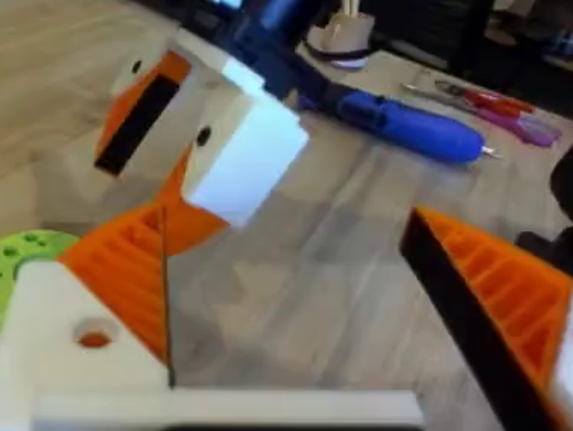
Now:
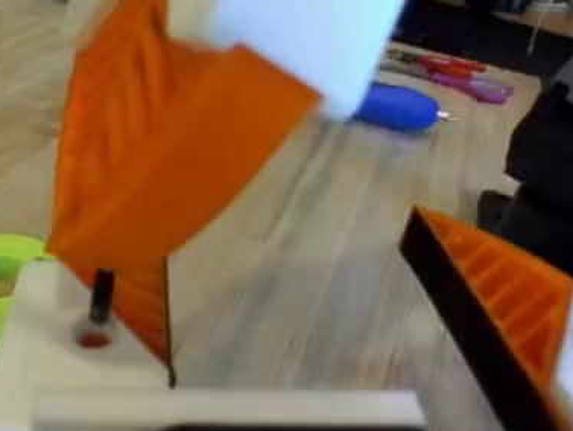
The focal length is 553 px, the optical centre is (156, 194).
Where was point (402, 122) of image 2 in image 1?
[444, 151]
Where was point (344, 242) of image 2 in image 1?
[375, 264]
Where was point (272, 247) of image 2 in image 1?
[303, 260]
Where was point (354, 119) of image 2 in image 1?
[395, 144]
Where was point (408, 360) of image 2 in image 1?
[430, 389]
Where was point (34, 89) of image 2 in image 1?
[81, 77]
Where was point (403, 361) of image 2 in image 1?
[426, 390]
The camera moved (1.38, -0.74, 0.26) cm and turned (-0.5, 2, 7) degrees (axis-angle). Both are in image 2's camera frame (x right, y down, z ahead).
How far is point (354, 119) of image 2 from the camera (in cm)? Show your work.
Same point in image 1: (395, 144)
Lens distortion: small
Without the rotation = (395, 144) rotated by (0.5, -2, -7) degrees = (365, 113)
Shift in x = 365 - 354 = 11 px
Pixels from centre = 365 - 156 = 209 px
Depth = (focal length * move right - pixels from centre * move ahead) / shift = (553 * 1.38 - 209 * 0.26) / 11 = (763.14 - 54.34) / 11 = 708.8 / 11 = 64.4 cm
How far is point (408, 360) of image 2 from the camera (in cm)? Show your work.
Same point in image 1: (430, 389)
Lens distortion: small
Without the rotation = (430, 389) rotated by (0.5, -2, -7) degrees = (427, 347)
Shift in x = 427 - 408 = 19 px
Pixels from centre = 427 - 156 = 271 px
Depth = (focal length * move right - pixels from centre * move ahead) / shift = (553 * 1.38 - 271 * 0.26) / 19 = (763.14 - 70.46) / 19 = 692.68 / 19 = 36.5 cm
